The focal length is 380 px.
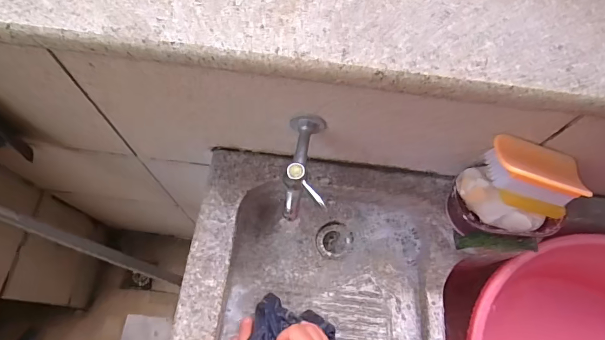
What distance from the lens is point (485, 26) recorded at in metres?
0.415

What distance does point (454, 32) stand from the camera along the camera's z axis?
40.8cm

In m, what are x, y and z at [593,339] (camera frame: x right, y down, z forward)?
(0.572, 0.333, 0.739)

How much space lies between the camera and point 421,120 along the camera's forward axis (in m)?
0.479

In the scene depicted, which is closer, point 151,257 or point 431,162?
point 431,162

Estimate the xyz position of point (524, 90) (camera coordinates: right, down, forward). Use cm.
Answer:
(22.7, -8.2, 38.4)

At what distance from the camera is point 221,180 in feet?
1.944

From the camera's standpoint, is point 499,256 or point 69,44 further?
point 499,256

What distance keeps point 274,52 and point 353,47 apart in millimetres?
83

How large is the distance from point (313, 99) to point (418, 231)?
323mm

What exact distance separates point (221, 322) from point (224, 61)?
0.378 meters

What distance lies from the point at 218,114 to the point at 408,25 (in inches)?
10.96

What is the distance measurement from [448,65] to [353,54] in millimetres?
100

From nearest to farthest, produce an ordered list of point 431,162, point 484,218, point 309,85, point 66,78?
point 309,85 → point 66,78 → point 484,218 → point 431,162

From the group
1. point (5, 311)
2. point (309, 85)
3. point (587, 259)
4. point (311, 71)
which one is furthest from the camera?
point (5, 311)

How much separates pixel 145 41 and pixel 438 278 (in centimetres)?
51.2

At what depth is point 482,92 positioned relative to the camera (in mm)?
389

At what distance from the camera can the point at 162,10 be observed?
40.2 cm

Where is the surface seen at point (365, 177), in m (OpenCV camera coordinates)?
(0.102, 0.013, 0.605)

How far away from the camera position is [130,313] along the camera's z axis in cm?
126.3

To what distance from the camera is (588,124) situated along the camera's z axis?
64.8 cm

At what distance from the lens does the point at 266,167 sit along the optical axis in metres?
0.606

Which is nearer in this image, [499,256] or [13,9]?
[13,9]
